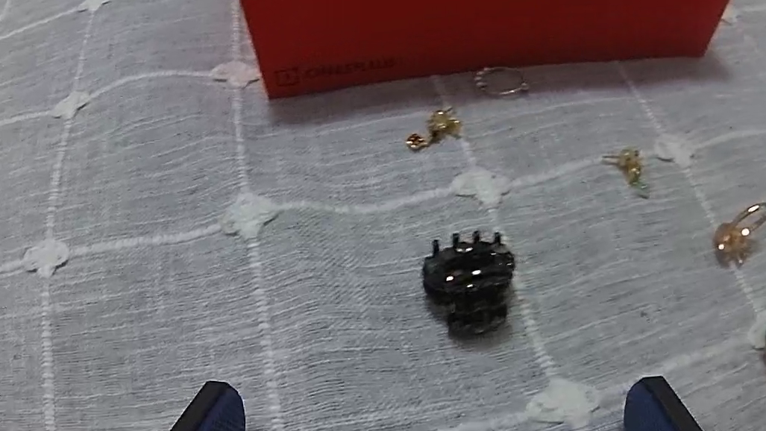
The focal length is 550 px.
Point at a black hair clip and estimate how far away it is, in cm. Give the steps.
Location: (467, 277)
Edges: (468, 241), (468, 335)
Apparent size = 335 - 241 = 94 px
Physical size ≈ 2.4 cm
Distance from the camera = focal length · physical size / apparent size = 550 · 2.4 / 94 = 14.0 cm
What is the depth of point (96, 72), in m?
0.187
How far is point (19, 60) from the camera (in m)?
0.194
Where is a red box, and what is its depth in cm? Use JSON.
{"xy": [418, 7], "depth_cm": 16.4}
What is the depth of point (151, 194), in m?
0.158
